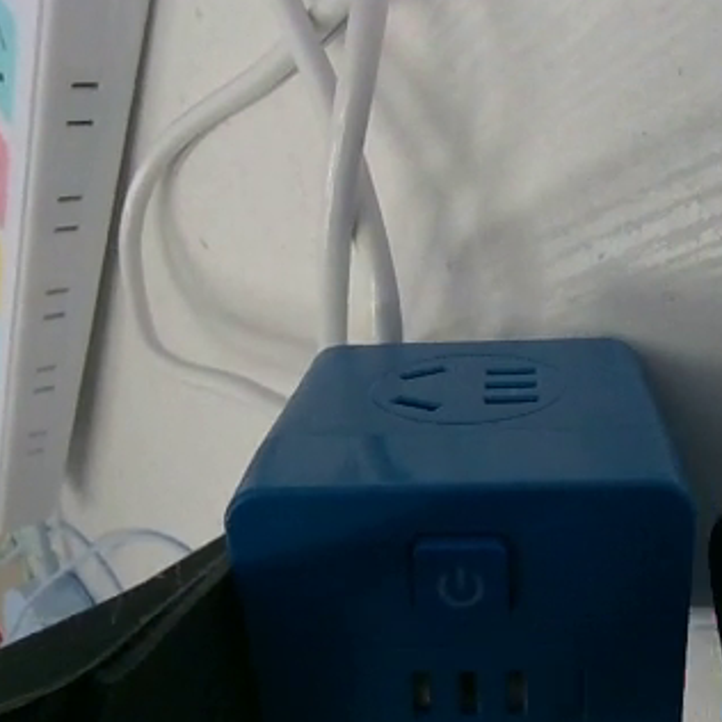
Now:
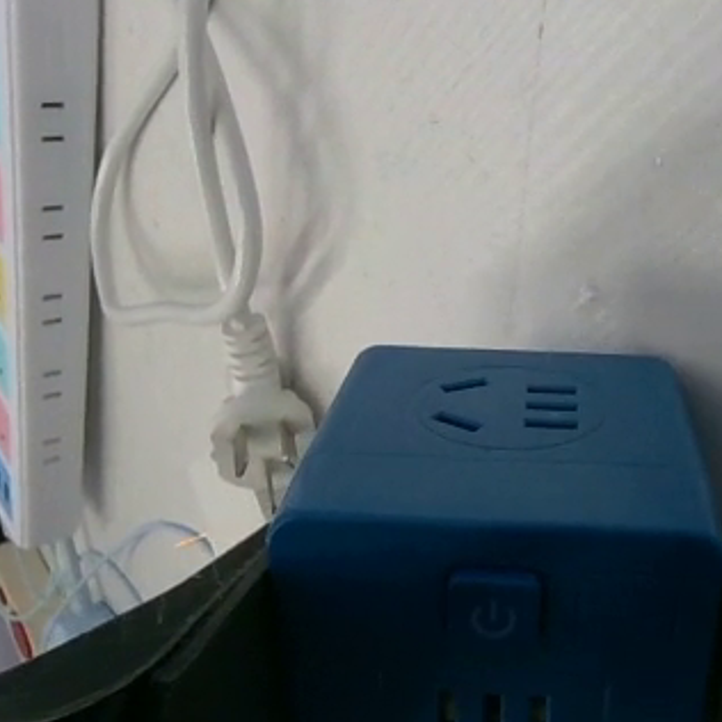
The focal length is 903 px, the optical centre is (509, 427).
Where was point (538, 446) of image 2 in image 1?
moved
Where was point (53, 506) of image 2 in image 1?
[31, 493]
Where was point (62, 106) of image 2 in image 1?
[96, 87]
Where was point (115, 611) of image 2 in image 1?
[86, 588]
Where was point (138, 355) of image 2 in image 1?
[155, 365]
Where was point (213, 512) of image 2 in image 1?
hidden
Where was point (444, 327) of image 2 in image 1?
hidden
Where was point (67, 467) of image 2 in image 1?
[51, 457]
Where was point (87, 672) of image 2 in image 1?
on the gripper
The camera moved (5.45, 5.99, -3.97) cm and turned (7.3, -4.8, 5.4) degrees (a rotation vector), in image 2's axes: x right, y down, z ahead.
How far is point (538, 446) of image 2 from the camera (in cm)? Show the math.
In image 1: it moved, so can't triangulate
Depth by eye: about 13.0 cm
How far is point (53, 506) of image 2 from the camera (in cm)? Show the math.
In image 1: (31, 493)
Lens distortion: small
Without the rotation = (31, 493) rotated by (-7.3, 4.8, -5.4) degrees = (129, 646)
Parallax in y = 646 - 506 = 140 px
Pixels from centre = 646 - 427 = 219 px
Depth = (focal length * move down - pixels from centre * move ahead) / parallax = (903 * 5.99 - 219 * (-3.97)) / 140 = (5408.97 - (-869.43)) / 140 = 6278.4 / 140 = 44.8 cm
